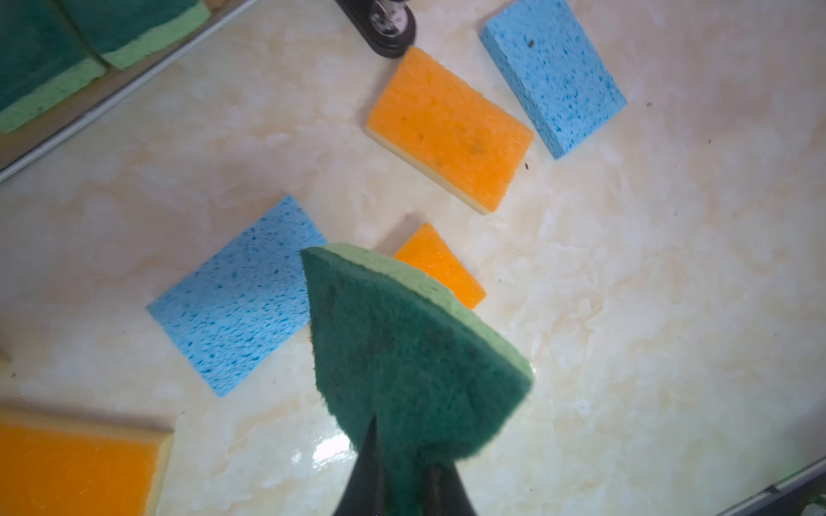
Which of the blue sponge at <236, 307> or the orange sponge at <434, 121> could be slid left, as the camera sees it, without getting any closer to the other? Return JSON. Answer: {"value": "the blue sponge"}
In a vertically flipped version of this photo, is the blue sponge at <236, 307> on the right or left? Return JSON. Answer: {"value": "left"}
